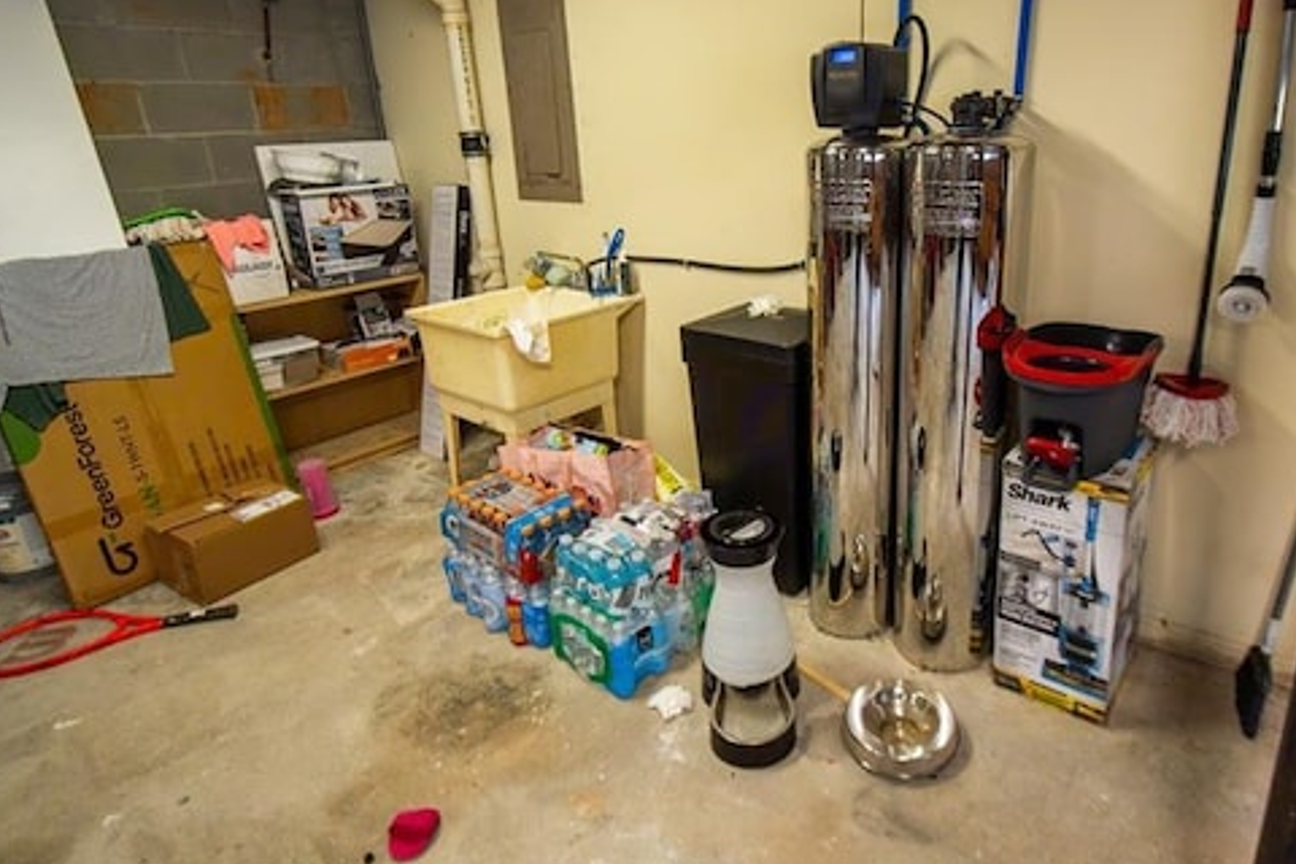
depth of the stainless steel dog bowl at 900,730 = 7 feet
the cardboard box at 144,446 ↔ the stainless steel dog bowl at 900,730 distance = 8 feet
the cardboard box at 144,446 distance to camera = 9 feet
the shark vacuum box at 1070,581 observed depth = 7 feet
